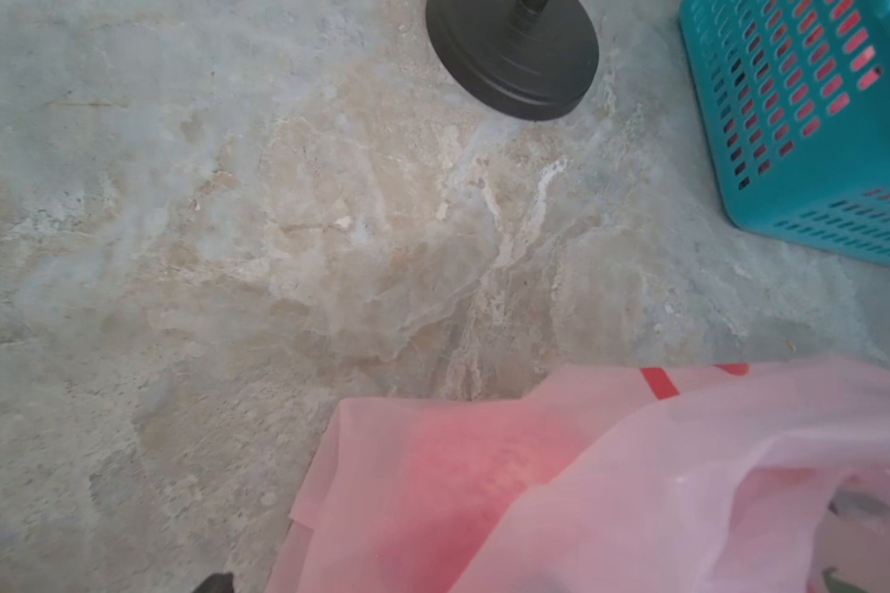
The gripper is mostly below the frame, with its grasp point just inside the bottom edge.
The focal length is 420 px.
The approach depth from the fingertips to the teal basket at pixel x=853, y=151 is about 157 millimetres.
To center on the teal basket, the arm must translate right.
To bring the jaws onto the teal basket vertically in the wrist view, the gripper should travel 77 millimetres up.
